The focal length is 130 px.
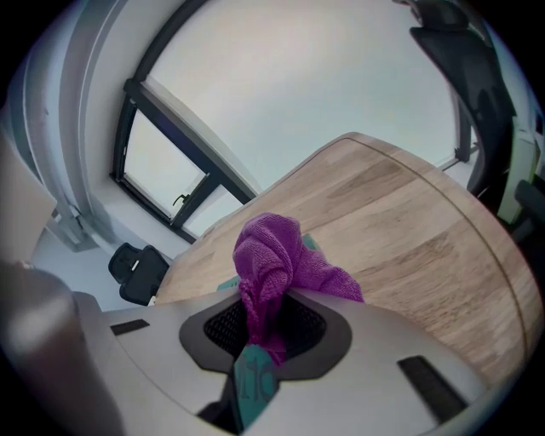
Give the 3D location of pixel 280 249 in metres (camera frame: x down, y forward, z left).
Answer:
(0.020, 0.094, -0.008)

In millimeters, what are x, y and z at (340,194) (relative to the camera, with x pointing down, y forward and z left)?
(-44, 188, -112)

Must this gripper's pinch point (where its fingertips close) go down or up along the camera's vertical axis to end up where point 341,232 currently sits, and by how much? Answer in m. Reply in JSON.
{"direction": "up", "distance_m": 0.039}

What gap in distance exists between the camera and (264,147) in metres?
0.682

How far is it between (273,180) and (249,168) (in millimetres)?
176

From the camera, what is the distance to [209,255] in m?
0.406

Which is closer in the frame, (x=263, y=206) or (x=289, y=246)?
(x=289, y=246)

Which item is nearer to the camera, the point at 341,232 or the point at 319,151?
the point at 341,232

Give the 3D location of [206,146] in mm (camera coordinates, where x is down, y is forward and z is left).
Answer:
(-437, 647, 365)

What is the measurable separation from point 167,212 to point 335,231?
1.510 metres

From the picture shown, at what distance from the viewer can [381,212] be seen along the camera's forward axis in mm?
124

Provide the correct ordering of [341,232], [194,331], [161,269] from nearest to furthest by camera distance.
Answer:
[194,331]
[341,232]
[161,269]

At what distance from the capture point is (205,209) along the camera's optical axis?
39.50 inches

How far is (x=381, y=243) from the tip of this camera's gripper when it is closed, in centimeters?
12.6

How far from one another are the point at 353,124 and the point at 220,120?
0.724 metres

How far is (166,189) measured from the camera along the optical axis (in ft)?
3.074

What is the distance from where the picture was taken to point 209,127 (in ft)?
2.002

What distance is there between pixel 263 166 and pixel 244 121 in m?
0.283

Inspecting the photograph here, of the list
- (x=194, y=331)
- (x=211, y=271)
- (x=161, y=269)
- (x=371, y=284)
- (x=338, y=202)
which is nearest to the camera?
(x=194, y=331)

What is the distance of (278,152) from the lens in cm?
69.0

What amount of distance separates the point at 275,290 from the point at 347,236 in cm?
11.2

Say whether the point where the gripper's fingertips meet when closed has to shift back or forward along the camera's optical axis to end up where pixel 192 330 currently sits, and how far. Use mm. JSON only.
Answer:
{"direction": "back", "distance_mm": 65}

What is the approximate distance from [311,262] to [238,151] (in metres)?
0.794

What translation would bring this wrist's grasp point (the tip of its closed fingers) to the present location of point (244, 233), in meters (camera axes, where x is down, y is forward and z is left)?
(-0.043, 0.002, 0.014)

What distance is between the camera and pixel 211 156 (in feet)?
2.162

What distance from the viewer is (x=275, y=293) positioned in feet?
0.257

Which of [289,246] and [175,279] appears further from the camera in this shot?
[175,279]
